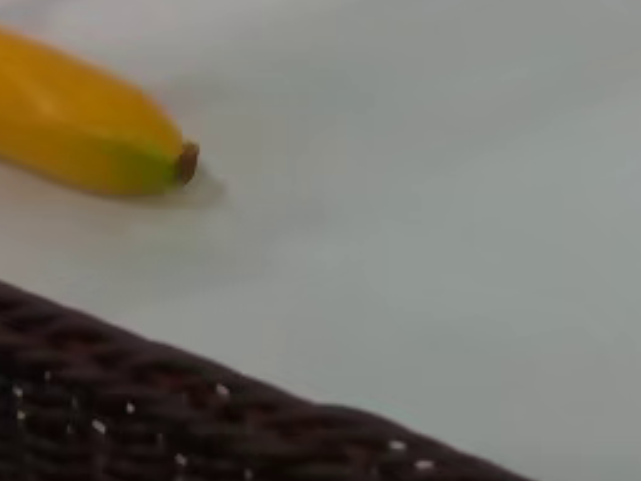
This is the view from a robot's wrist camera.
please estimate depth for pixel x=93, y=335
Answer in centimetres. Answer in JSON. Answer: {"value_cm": 30.2}
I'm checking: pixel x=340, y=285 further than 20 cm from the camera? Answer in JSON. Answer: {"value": true}
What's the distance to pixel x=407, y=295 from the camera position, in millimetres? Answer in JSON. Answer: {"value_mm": 466}
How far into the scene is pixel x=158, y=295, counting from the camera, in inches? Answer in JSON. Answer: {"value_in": 18.6}
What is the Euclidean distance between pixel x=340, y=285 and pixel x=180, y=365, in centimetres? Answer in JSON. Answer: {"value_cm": 18.1}
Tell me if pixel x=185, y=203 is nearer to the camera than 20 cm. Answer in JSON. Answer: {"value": false}
